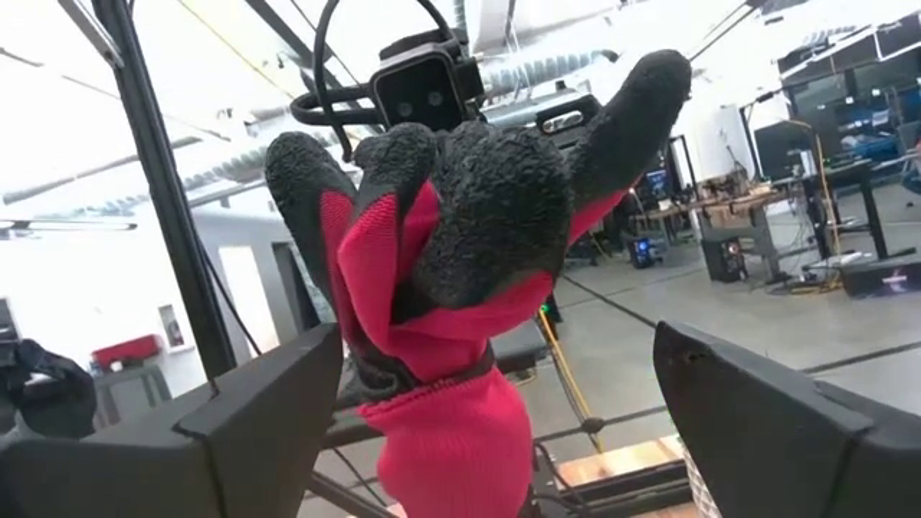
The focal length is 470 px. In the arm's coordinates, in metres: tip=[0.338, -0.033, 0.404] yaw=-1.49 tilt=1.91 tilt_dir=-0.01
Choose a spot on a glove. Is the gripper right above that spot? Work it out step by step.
Glove: pixel (461, 259)
Where the gripper would land: (501, 341)
Gap right in the image ≈ -0.005 m
Gap up in the image ≈ 0.003 m
Image right, in the arm's axes = (cos(yaw), sin(yaw)) = (cos(-1.49), sin(-1.49)) = (0.081, -0.997)
Image up, in the arm's axes = (-sin(yaw), cos(yaw)) = (0.997, 0.081)
Move = gap right × image right + gap up × image up = -0.005 × (0.081, -0.997) + 0.003 × (0.997, 0.081) = (0.003, 0.005) m
Goal = tip + move = (0.338, -0.033) + (0.003, 0.005) = (0.341, -0.028) m
Distance to move = √(0.003² + 0.005²) = 0.006 m
Lined up (within 0.02 m)? 0.006 < 0.02, so yes
